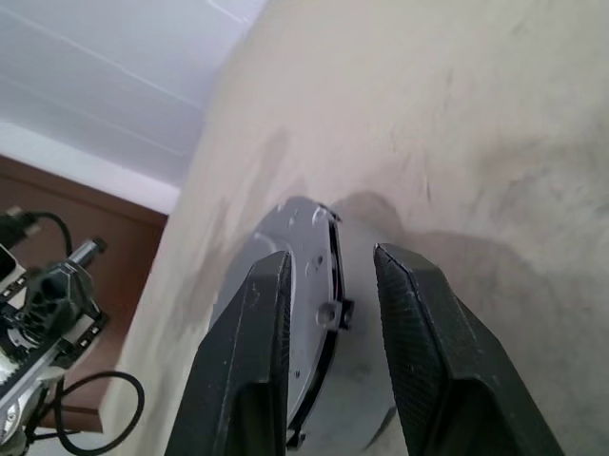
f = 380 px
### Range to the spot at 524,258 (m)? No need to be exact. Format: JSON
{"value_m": 0.09}

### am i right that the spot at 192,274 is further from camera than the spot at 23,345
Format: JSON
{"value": true}

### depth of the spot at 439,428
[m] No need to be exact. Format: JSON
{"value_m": 0.06}

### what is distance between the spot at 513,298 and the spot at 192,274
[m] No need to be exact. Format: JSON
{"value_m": 0.35}

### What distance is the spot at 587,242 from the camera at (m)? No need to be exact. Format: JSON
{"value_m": 0.08}

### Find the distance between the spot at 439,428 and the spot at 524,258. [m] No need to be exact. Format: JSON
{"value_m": 0.05}

